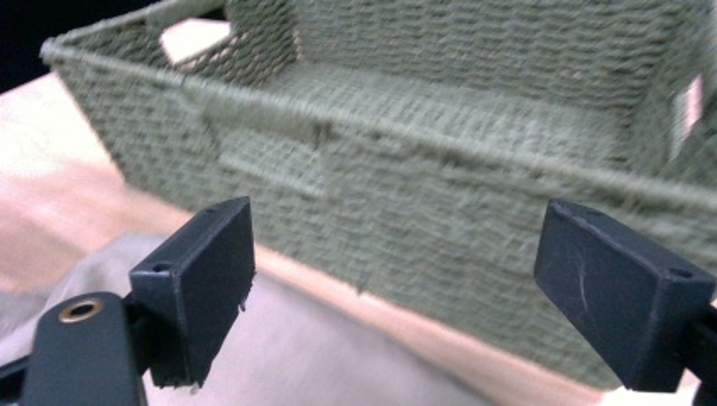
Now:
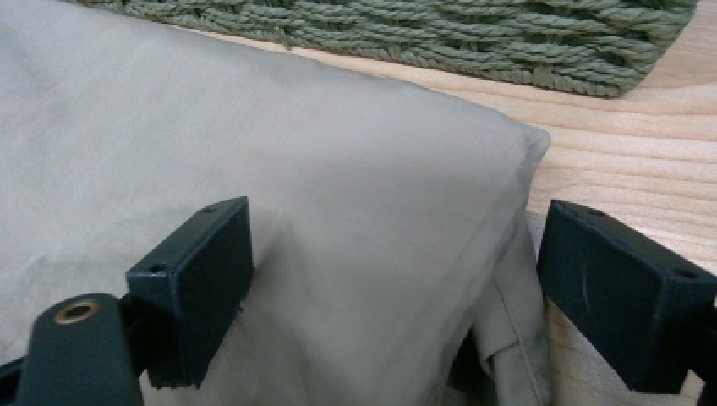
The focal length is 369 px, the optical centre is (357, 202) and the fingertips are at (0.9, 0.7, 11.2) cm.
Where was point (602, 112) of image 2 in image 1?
[591, 402]
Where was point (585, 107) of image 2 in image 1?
[578, 394]
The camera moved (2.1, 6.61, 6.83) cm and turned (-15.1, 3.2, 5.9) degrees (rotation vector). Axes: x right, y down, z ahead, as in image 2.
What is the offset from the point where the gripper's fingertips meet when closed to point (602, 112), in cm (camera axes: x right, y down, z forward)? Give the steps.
Match in image 1: (591, 402)
Lens distortion: small
With the camera's turn undone = (591, 402) rotated by (15.1, -3.2, -5.9) degrees = (556, 265)
Disparity in y = 265 - 112 = 153 px
Pixels from centre = 265 - 202 = 63 px
Depth = (focal length × move down - pixels from centre × move ahead) / disparity = (369 × 6.61 - 63 × 6.83) / 153 = (2439.09 - 430.29) / 153 = 2008.8 / 153 = 13.1 cm
Right of the camera = (x - centre x) × depth / focal length = (602 - 357) × 13.1 / 369 = 8.7 cm
Down from the camera = (y - centre y) × depth / focal length = (112 - 202) × 13.1 / 369 = -3.2 cm
From the fingertips = (right, down, depth) - fingertips = (8.7, -3.2, 13.1) - (0.9, 0.7, 11.2) = (7.8, -3.9, 1.9) cm
Between the fingers? no
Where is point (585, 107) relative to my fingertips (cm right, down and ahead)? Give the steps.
Match in image 1: (578, 394)
Lens distortion: small
With the camera's turn undone = (578, 394) rotated by (15.1, -3.2, -5.9) degrees = (546, 260)
Disparity in y = 260 - 107 = 153 px
Pixels from centre = 260 - 202 = 58 px
Depth = (focal length × move down - pixels from centre × move ahead) / disparity = (369 × 6.61 - 58 × 6.83) / 153 = (2439.09 - 396.14) / 153 = 2042.95 / 153 = 13.4 cm
Right of the camera = (x - centre x) × depth / focal length = (585 - 357) × 13.4 / 369 = 8.3 cm
Down from the camera = (y - centre y) × depth / focal length = (107 - 202) × 13.4 / 369 = -3.4 cm
From the fingertips = (right, down, depth) - fingertips = (8.3, -3.4, 13.4) - (0.9, 0.7, 11.2) = (7.4, -4.1, 2.2) cm
Between the fingers? no
